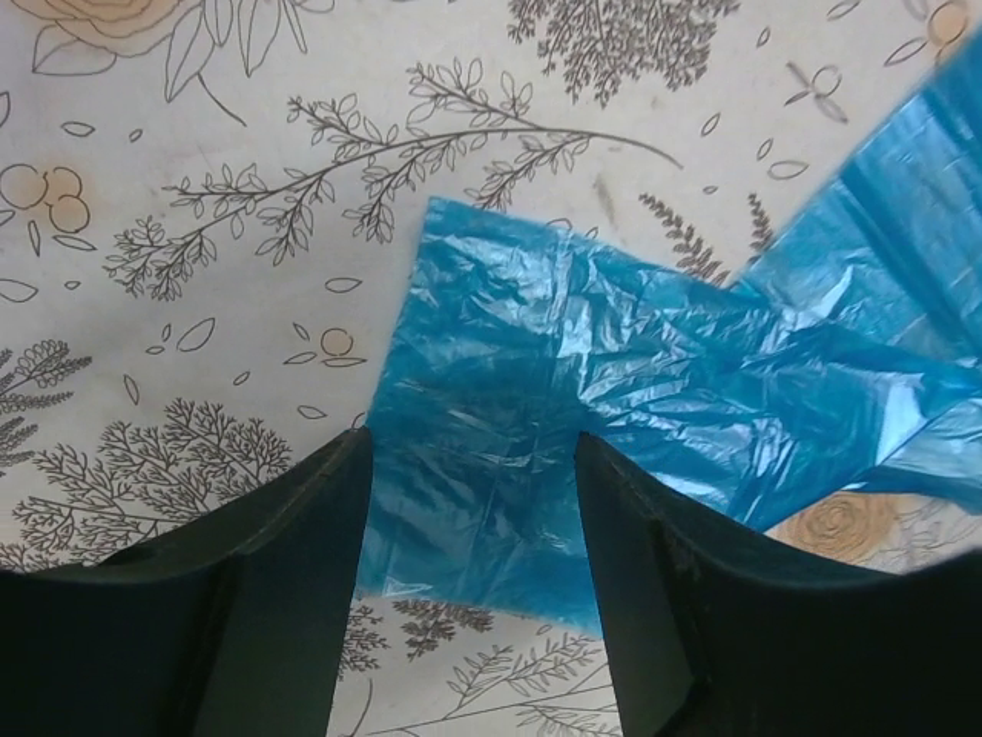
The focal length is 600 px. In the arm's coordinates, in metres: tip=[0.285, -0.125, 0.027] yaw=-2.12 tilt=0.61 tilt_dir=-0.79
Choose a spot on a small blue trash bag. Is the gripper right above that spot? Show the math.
Small blue trash bag: pixel (540, 337)
Going straight down, the gripper lands at: (468, 433)
Error right in the image ≈ 0.017 m
Error up in the image ≈ 0.026 m
Image right, in the arm's axes = (cos(yaw), sin(yaw)) = (cos(-2.12), sin(-2.12)) = (-0.522, -0.853)
Image up, in the arm's axes = (-sin(yaw), cos(yaw)) = (0.853, -0.522)
Move = error right × image right + error up × image up = 0.017 × (-0.522, -0.853) + 0.026 × (0.853, -0.522) = (0.013, -0.028) m
Target = tip + move = (0.285, -0.125) + (0.013, -0.028) = (0.298, -0.153) m
Length of the move = √(0.013² + (-0.028)²) = 0.031 m
Lined up (within 0.02 m)? 0.031 ≥ 0.02, so no
